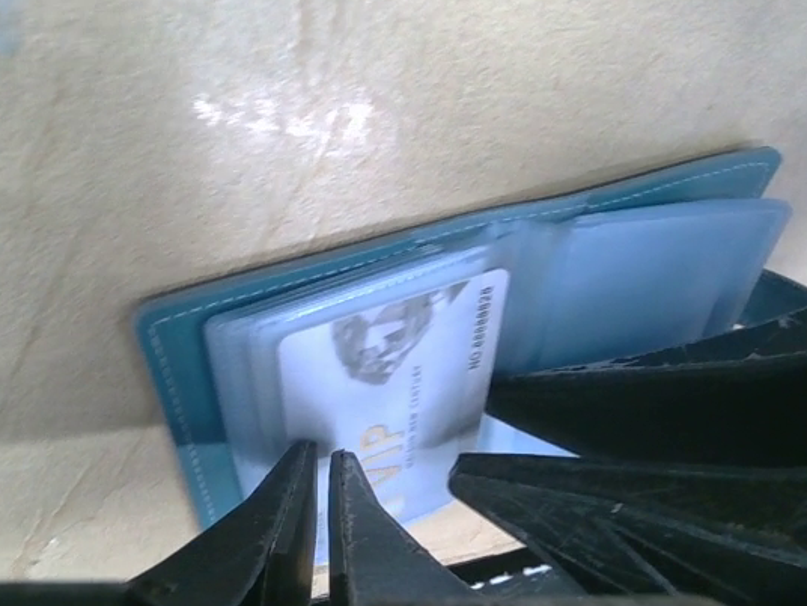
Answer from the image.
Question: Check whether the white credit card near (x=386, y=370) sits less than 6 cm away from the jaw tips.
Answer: Yes.

